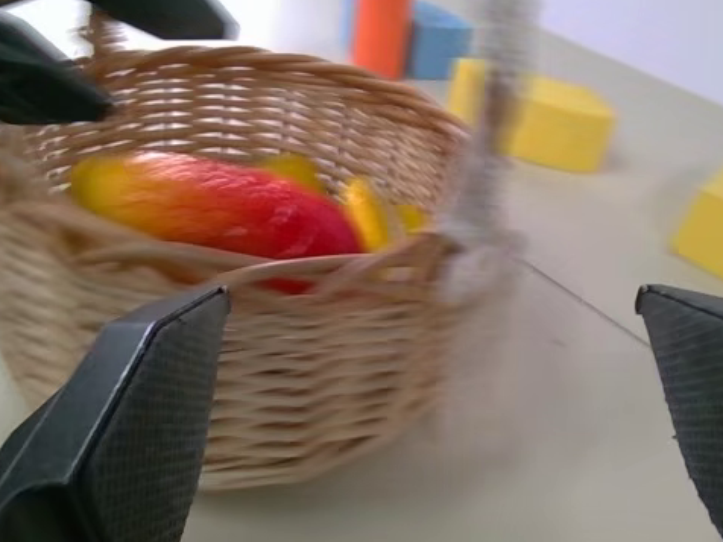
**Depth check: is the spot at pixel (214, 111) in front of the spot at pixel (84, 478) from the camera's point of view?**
nope

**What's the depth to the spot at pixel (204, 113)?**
~30.4 centimeters

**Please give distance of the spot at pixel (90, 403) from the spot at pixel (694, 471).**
~8.0 centimeters

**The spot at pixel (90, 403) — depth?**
~6.4 centimeters

